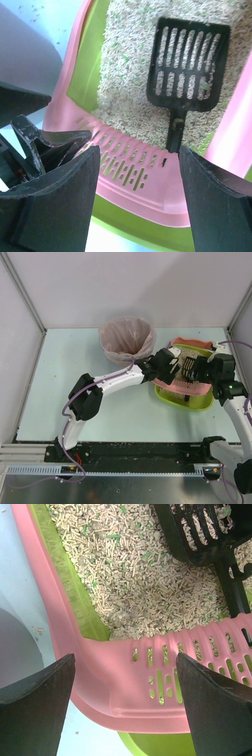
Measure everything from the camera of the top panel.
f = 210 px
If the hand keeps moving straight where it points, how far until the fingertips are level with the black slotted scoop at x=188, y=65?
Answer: 175 mm
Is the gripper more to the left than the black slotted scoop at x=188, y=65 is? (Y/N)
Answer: Y
